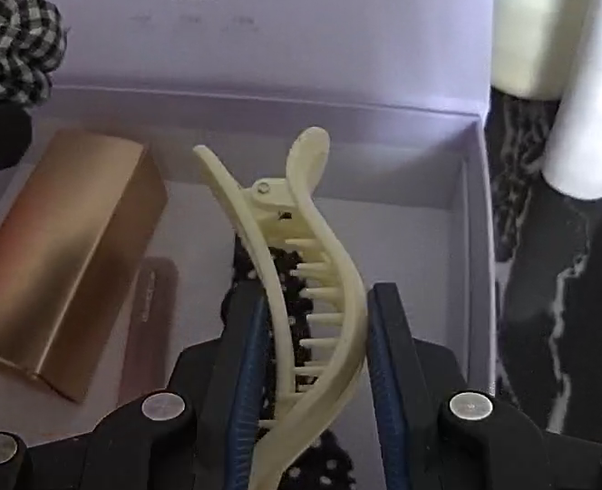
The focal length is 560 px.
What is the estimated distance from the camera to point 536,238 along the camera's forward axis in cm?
22.3

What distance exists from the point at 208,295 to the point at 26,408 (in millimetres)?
86

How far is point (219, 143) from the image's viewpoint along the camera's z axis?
21.8 centimetres

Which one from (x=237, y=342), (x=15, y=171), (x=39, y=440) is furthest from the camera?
(x=15, y=171)

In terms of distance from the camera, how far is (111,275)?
20.0 centimetres

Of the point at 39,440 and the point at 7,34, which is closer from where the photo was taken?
the point at 7,34

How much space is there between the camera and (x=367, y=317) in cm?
10.8

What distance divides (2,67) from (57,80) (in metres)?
0.081

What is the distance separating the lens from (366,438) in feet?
0.598

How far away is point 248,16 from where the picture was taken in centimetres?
19.0

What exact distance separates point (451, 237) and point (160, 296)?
11.5 cm

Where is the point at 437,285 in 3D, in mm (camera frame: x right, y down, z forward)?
(52, 16, 210)

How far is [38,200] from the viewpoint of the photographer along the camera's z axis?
19.7 centimetres

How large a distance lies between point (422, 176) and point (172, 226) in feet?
0.343

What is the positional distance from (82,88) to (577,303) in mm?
217

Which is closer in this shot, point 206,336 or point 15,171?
point 206,336

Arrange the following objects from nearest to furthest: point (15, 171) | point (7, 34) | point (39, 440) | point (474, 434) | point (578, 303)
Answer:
point (474, 434), point (7, 34), point (39, 440), point (578, 303), point (15, 171)

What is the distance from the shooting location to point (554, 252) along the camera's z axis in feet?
0.717

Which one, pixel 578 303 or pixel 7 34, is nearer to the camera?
pixel 7 34

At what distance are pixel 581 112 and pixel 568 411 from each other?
11.7 centimetres

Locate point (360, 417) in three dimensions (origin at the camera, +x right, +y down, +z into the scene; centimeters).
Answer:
(2.0, 6.0, 18.7)

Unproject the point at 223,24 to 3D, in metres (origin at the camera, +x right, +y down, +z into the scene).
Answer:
(-0.029, -0.080, 0.192)

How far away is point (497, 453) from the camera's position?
0.068 m
